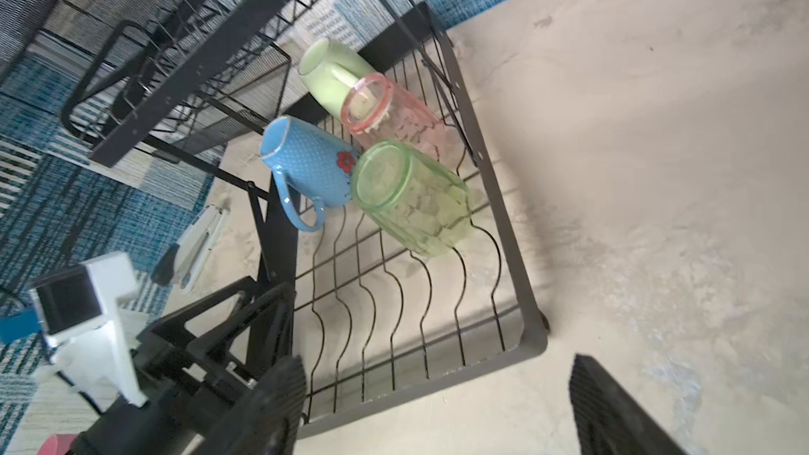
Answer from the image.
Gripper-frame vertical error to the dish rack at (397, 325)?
0.191 m down
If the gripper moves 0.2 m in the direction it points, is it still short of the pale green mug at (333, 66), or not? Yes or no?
Yes
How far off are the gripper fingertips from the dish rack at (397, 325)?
0.274 m
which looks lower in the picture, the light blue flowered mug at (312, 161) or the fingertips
The fingertips
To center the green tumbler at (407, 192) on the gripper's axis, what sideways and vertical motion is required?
0.025 m left / 0.052 m down
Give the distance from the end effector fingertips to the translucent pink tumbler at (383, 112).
0.280 m
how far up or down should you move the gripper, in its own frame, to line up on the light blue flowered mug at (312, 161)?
0.080 m down
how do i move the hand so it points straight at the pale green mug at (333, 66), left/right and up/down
0.124 m left / 0.008 m up
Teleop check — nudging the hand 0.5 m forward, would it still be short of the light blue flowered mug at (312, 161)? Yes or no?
No
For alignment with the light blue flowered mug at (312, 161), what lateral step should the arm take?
0.144 m left
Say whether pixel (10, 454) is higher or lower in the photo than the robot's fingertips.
Lower
